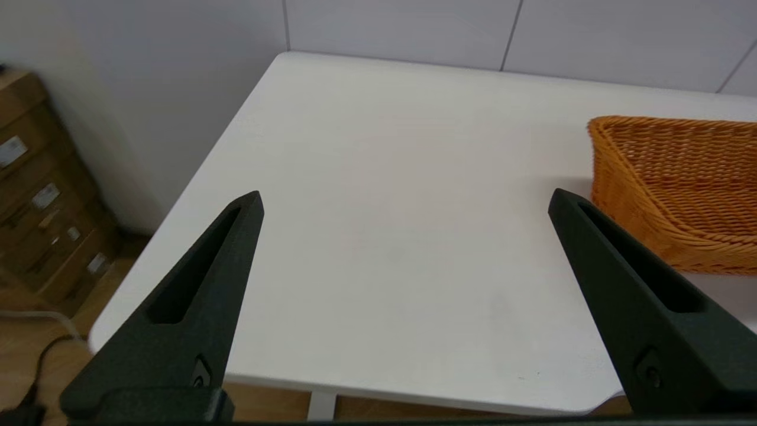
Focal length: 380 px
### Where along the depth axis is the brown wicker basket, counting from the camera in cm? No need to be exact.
47

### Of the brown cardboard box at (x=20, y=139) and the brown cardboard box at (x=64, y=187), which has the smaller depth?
brown cardboard box at (x=20, y=139)

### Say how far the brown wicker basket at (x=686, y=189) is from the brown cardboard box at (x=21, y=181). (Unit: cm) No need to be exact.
131

